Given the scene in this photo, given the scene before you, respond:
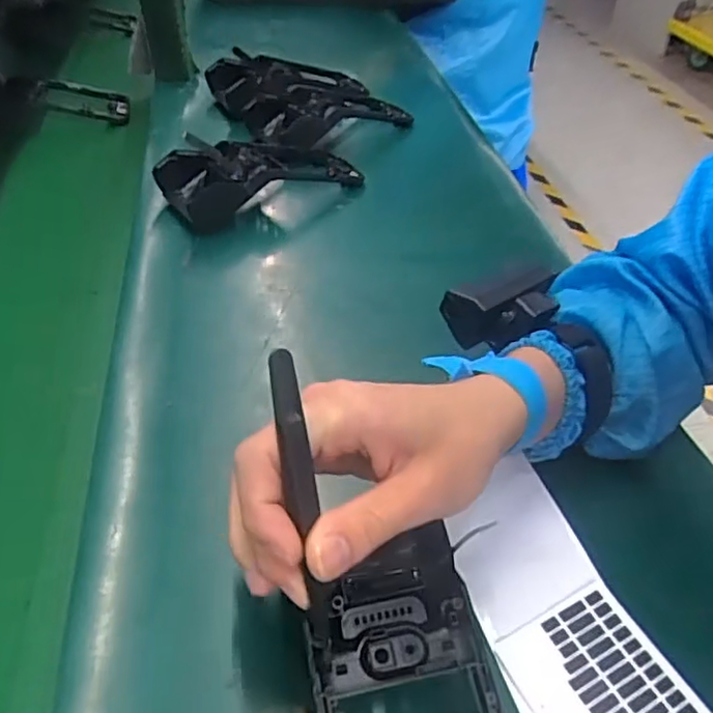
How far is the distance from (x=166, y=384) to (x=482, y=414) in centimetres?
21.5

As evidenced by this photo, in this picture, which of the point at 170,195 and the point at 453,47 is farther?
the point at 453,47

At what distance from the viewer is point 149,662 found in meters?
0.29

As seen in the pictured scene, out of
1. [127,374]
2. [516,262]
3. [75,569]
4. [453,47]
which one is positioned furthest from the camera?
[453,47]

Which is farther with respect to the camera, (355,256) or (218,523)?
(355,256)

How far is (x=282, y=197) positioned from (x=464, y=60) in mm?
792

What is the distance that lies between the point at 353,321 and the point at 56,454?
216mm

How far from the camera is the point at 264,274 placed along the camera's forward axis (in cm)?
51.0

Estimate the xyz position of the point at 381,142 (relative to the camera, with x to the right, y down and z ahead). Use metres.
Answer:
(0.028, -0.235, 0.710)

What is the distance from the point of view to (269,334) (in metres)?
0.46

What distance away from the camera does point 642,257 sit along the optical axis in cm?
39.2

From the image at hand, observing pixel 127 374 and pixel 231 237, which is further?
pixel 231 237

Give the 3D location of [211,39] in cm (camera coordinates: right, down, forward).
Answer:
(-20.6, -45.0, 92.1)

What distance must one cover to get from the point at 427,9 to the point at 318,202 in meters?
0.78

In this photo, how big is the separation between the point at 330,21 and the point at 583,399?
0.93m

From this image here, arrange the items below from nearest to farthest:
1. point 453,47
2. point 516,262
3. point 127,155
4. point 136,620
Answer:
point 136,620
point 516,262
point 127,155
point 453,47

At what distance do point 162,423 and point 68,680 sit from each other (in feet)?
0.48

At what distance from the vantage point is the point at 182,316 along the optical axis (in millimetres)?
461

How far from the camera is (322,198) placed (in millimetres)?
616

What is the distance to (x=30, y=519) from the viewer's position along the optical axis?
1.170ft

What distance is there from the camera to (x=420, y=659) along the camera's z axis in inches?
10.47

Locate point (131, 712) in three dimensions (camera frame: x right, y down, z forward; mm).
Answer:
(-96, 152, 277)

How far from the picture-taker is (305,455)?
245 millimetres
